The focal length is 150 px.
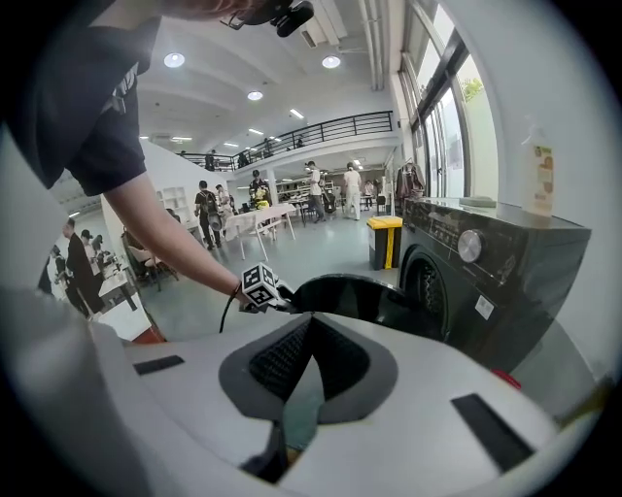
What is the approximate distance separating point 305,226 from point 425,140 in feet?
12.141

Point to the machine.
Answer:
(505, 282)

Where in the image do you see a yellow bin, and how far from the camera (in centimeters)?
(386,242), 150.1 centimeters

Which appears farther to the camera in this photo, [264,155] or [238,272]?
[264,155]

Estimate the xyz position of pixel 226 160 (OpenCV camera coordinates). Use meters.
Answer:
(-3.903, -3.681, 5.574)

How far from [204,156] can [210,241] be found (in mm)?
5017

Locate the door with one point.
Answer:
(360, 296)

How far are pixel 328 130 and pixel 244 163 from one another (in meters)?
3.747

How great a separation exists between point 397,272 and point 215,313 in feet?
6.644

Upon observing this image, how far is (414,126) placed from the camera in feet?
9.247

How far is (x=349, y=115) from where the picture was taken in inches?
170.93

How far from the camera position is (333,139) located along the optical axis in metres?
4.692

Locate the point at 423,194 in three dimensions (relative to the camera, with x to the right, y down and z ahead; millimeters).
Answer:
(2548, -1100, 2854)

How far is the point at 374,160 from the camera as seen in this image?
5.357 meters

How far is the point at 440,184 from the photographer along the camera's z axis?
81.65 inches

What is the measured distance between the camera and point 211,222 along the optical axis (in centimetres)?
334.3

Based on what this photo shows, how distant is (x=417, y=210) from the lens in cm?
49.7

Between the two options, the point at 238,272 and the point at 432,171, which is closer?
the point at 238,272

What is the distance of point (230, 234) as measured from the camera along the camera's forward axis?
2.228 meters

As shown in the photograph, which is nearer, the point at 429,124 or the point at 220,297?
the point at 220,297
